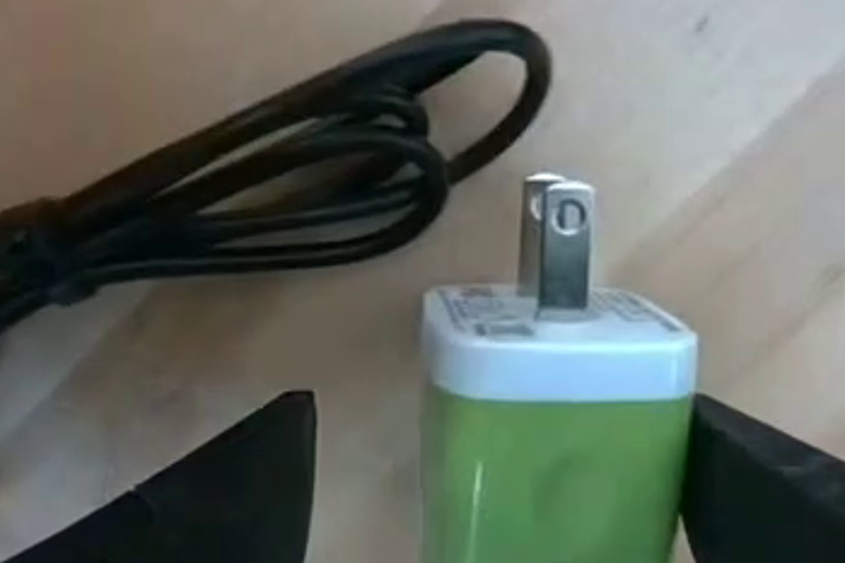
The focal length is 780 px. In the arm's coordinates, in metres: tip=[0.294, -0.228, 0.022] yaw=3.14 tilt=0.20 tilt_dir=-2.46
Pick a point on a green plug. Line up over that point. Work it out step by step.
Green plug: pixel (556, 482)
Spot straight below the gripper: (496, 426)
Gap right in the image ≈ 0.003 m
Gap up in the image ≈ -0.001 m
Image right, in the arm's axes = (cos(yaw), sin(yaw)) = (cos(3.14), sin(3.14)) = (-1.000, 0.002)
Image up, in the arm's axes = (-sin(yaw), cos(yaw)) = (-0.002, -1.000)
Move = gap right × image right + gap up × image up = 0.003 × (-1.000, 0.002) + (-0.001) × (-0.002, -1.000) = (-0.003, 0.001) m
New position = tip + move = (0.294, -0.228) + (-0.003, 0.001) = (0.291, -0.227) m
Length of the move = √((-0.003)² + 0.001²) = 0.003 m
Lined up before moving (within 0.02 m)? 0.003 < 0.02, so yes
